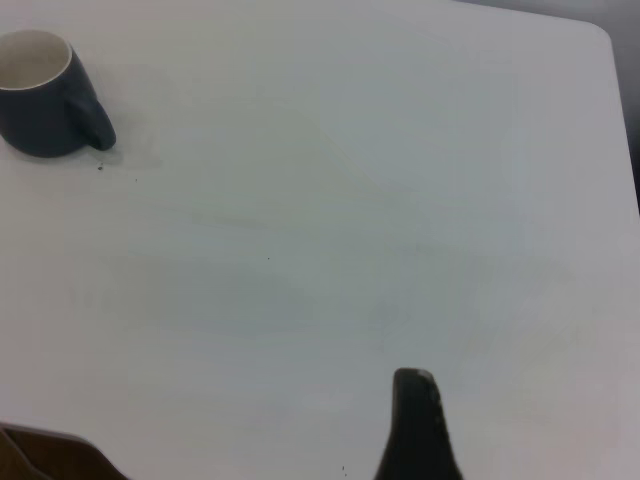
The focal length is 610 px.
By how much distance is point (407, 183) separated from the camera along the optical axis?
59.0 cm

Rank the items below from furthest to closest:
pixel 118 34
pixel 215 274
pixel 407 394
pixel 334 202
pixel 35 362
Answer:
pixel 118 34
pixel 334 202
pixel 215 274
pixel 35 362
pixel 407 394

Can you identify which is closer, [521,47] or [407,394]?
[407,394]

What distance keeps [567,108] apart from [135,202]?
0.46 metres

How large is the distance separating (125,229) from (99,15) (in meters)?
0.29

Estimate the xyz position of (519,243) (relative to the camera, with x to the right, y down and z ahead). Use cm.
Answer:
(18.8, -0.2, 56.1)

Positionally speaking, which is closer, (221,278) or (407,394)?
(407,394)

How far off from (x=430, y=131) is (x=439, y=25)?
0.17 m

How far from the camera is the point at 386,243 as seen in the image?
1.814 feet

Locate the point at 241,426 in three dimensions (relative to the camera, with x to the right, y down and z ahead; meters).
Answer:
(-0.055, 0.137, 0.460)

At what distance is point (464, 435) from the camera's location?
46.7 centimetres

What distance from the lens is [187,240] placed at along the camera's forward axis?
542mm

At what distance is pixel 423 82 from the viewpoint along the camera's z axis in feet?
2.17

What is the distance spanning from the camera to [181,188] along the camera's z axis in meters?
0.57

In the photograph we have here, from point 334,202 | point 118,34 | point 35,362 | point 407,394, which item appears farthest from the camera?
point 118,34

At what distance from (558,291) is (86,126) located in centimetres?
44.4

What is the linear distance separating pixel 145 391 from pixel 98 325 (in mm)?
70

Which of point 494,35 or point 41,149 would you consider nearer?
point 41,149

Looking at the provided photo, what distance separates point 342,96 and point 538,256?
0.26 metres

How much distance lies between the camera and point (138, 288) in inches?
20.27

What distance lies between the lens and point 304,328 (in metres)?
0.51

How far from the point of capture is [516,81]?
671 mm

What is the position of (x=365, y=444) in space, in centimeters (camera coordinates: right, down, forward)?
(3.8, 15.0, 45.9)
